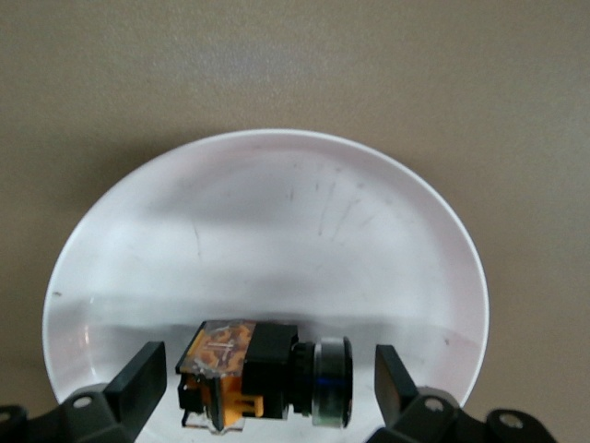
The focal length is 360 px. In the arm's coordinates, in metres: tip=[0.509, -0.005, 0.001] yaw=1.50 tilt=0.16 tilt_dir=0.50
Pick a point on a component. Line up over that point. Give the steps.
Component: pixel (242, 368)
Where the gripper would land: (273, 353)
Error right in the image ≈ -0.012 m
Error up in the image ≈ 0.011 m (measured parallel to the ground, though from here the point appears below the landing spot)
Image right, in the arm's axes = (cos(yaw), sin(yaw)) = (cos(1.50), sin(1.50)) = (0.071, 0.997)
Image up, in the arm's axes = (-sin(yaw), cos(yaw)) = (-0.997, 0.071)
Move = error right · image right + error up · image up = -0.012 · (0.071, 0.997) + 0.011 · (-0.997, 0.071) = (-0.012, -0.011) m
New position = tip + move = (0.509, -0.005) + (-0.012, -0.011) = (0.497, -0.016) m
Length of the move = √((-0.012)² + (-0.011)²) = 0.016 m
Lined up to begin with (within 0.02 m)? 0.016 < 0.02, so yes
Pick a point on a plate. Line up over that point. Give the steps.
Plate: pixel (304, 228)
Where the gripper would land: (273, 353)
Error right in the image ≈ 0.016 m
Error up in the image ≈ 0.057 m
Image right, in the arm's axes = (cos(yaw), sin(yaw)) = (cos(1.50), sin(1.50)) = (0.071, 0.997)
Image up, in the arm's axes = (-sin(yaw), cos(yaw)) = (-0.997, 0.071)
Move = error right · image right + error up · image up = 0.016 · (0.071, 0.997) + 0.057 · (-0.997, 0.071) = (-0.056, 0.020) m
New position = tip + move = (0.509, -0.005) + (-0.056, 0.020) = (0.453, 0.015) m
Length of the move = √((-0.056)² + 0.020²) = 0.059 m
Lined up to begin with (within 0.02 m)? 0.059 ≥ 0.02, so no
